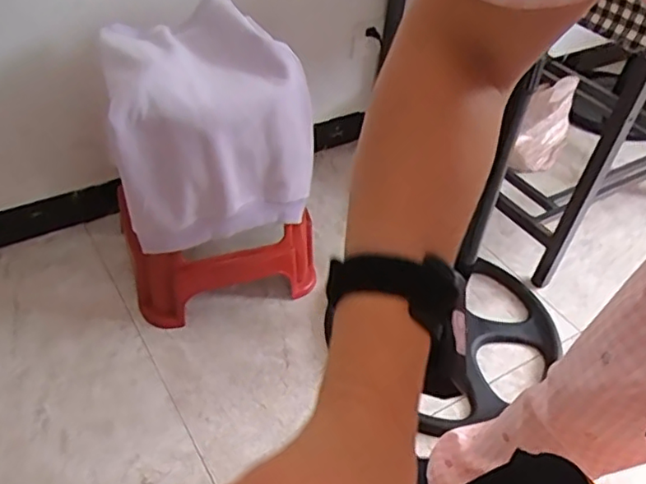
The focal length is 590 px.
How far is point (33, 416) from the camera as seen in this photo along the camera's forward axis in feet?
3.411

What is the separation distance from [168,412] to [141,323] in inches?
9.51

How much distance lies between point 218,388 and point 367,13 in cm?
95.5

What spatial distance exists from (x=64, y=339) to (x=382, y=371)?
1024 millimetres

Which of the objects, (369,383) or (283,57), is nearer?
(369,383)

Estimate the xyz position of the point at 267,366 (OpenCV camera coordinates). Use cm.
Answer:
(-10.9, 24.0, 112.8)

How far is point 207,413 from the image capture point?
40.90 inches

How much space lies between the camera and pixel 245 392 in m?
1.078

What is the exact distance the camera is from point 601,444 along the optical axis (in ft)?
2.073

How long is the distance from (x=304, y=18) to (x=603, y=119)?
63.5 cm

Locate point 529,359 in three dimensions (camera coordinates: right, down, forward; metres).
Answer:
(0.417, 0.238, 1.199)

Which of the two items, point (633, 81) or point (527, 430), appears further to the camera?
point (633, 81)

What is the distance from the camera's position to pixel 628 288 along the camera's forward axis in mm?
574

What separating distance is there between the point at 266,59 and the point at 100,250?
656 millimetres

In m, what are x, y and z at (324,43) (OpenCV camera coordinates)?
(0.003, -0.462, 1.388)

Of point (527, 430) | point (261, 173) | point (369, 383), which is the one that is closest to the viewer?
point (369, 383)

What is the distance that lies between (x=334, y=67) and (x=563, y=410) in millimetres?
1067

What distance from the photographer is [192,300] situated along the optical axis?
120.2 centimetres

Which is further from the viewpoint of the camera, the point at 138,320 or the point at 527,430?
the point at 138,320

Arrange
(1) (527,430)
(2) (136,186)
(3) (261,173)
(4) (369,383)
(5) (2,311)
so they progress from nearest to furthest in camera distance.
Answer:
(4) (369,383)
(1) (527,430)
(2) (136,186)
(3) (261,173)
(5) (2,311)

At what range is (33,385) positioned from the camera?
1081 millimetres

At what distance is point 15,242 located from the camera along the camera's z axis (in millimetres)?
1381

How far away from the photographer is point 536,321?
126.4cm
